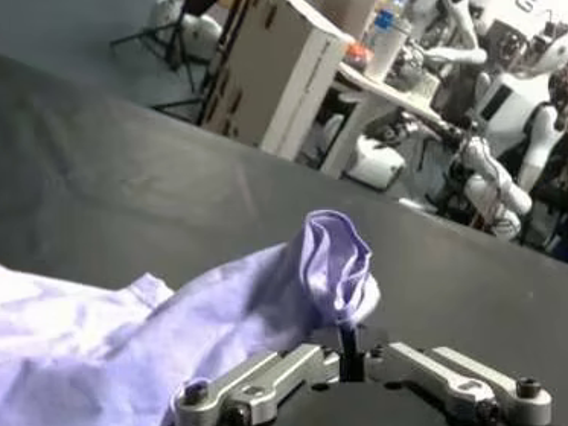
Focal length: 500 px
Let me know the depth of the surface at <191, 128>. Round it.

Around 0.6 meters.

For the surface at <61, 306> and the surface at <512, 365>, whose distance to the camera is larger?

The surface at <512, 365>.

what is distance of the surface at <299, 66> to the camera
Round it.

Around 1.3 meters.

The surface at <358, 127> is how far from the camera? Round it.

Around 1.6 meters.

